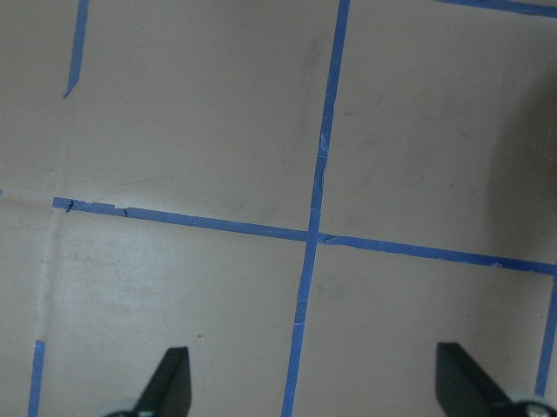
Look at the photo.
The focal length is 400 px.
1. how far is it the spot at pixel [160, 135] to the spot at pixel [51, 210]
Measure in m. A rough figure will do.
0.13 m.
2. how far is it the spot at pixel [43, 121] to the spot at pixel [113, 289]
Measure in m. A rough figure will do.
0.17 m.
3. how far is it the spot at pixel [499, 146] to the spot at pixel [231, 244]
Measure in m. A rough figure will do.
0.27 m.
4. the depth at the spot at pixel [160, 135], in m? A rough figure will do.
0.38 m.
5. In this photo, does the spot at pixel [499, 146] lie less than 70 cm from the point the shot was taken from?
Yes.
